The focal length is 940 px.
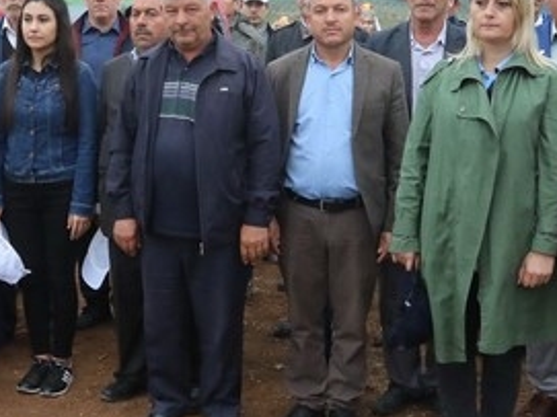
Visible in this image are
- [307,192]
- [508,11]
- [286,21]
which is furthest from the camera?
[286,21]

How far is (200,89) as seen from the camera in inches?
150

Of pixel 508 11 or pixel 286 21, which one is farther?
pixel 286 21

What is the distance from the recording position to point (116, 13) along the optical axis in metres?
5.28

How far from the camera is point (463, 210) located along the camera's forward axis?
3410 mm

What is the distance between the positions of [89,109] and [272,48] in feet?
9.18

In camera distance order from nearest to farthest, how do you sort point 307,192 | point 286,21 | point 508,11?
point 508,11 < point 307,192 < point 286,21

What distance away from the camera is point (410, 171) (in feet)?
11.8

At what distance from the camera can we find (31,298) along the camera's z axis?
4.63 meters

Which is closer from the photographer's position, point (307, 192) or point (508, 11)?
point (508, 11)

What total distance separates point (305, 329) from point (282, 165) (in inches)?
28.1

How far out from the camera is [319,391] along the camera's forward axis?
4.19 metres

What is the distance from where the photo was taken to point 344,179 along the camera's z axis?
3878 millimetres

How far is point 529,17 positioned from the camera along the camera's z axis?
336 centimetres

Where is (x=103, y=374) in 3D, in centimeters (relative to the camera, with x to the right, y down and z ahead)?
(-91, 86, 493)

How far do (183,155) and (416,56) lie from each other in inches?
49.2

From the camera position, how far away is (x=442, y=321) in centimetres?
352

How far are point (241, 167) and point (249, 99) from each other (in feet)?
0.92

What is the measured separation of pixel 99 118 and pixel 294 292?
128cm

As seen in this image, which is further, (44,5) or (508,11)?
(44,5)

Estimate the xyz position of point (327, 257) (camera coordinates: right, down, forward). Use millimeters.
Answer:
(198, 199, 3971)

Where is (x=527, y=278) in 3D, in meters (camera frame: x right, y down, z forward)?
(0.85, 0.23, 3.40)

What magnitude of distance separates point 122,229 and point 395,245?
3.88 ft
